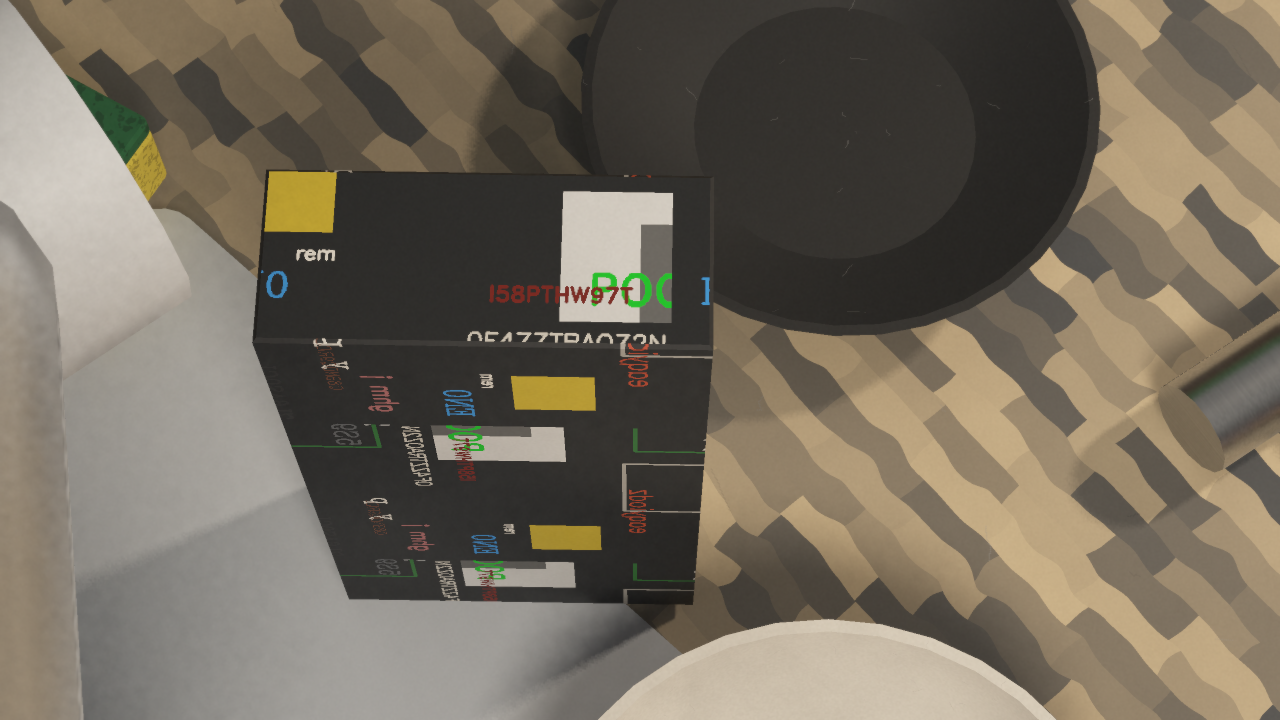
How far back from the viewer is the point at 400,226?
488mm

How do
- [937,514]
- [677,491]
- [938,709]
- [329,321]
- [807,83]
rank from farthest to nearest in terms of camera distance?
[807,83] → [937,514] → [938,709] → [677,491] → [329,321]

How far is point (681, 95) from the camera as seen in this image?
2.279ft

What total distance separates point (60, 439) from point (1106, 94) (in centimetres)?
44.3

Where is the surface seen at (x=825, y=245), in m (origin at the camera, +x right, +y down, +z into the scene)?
(0.051, -0.031, 0.681)

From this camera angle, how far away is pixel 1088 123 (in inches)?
26.45

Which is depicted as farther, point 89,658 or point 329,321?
point 89,658

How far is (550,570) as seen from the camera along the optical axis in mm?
617

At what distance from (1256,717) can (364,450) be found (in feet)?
0.820

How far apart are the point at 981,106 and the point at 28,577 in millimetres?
462

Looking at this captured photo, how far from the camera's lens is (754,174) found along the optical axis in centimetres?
68.8

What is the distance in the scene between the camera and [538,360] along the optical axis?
0.486 m

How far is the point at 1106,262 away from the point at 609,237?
23.7 centimetres

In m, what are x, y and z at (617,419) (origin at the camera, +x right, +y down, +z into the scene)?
(-0.005, 0.012, 0.516)

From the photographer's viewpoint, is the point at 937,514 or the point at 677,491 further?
the point at 937,514

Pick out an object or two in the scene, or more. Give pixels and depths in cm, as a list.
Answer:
- plate (853, 144): 69.2 cm

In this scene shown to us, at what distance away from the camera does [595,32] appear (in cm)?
68.2

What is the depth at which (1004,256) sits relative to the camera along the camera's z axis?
2.170 ft
